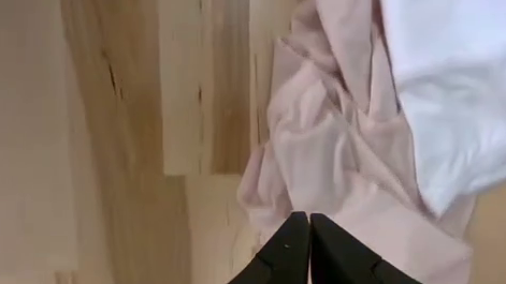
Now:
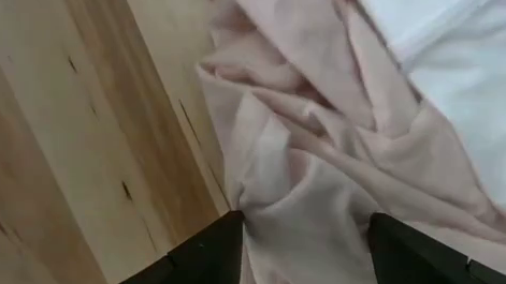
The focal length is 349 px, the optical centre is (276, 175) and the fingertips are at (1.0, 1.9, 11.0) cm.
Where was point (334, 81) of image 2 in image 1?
[354, 77]
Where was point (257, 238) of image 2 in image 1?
[273, 153]
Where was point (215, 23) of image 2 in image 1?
[297, 16]
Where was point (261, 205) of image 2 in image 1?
[291, 131]
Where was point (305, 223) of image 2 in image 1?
[315, 152]
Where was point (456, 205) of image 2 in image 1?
[400, 185]
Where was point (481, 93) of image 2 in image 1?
[436, 121]
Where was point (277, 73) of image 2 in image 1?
[325, 59]
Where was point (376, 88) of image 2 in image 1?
[376, 91]
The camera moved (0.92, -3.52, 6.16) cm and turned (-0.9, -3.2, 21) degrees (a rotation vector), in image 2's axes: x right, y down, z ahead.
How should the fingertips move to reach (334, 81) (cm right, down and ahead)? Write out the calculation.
Match in image 1: (354, 77)
Lens distortion: small
Corrected for the turn = (354, 77) rotated by (0.9, 3.2, -21) degrees = (333, 45)
Parallax in y = 45 - 81 = -36 px
Pixels from centre = 45 - 175 = -130 px
Depth = (focal length × move down - pixels from centre × move ahead) / parallax = (349 × (-3.52) - (-130) × 6.16) / (-36) = (-1228.48 - (-800.8)) / (-36) = -427.68 / (-36) = 11.9 cm
Right of the camera = (x - centre x) × depth / focal length = (334 - 276) × 11.9 / 349 = 2.0 cm
Down from the camera = (y - centre y) × depth / focal length = (81 - 175) × 11.9 / 349 = -3.2 cm
From the fingertips = (right, down, depth) - fingertips = (2.0, -3.2, 11.9) - (1.0, 1.9, 11.0) = (1.0, -5.1, 0.9) cm
Is that point where the fingertips would close? no
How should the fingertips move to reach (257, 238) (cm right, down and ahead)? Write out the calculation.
Match in image 1: (273, 153)
Lens distortion: small
Corrected for the turn = (273, 153) rotated by (0.9, 3.2, -21) degrees = (283, 147)
Parallax in y = 147 - 238 = -91 px
Pixels from centre = 147 - 175 = -28 px
Depth = (focal length × move down - pixels from centre × move ahead) / parallax = (349 × (-3.52) - (-28) × 6.16) / (-91) = (-1228.48 - (-172.48)) / (-91) = -1056 / (-91) = 11.6 cm
Right of the camera = (x - centre x) × depth / focal length = (257 - 276) × 11.6 / 349 = -0.6 cm
Down from the camera = (y - centre y) × depth / focal length = (238 - 175) × 11.6 / 349 = 2.1 cm
From the fingertips = (right, down, depth) - fingertips = (-0.6, 2.1, 11.6) - (1.0, 1.9, 11.0) = (-1.6, 0.2, 0.6) cm
Is that point where the fingertips would close? maybe
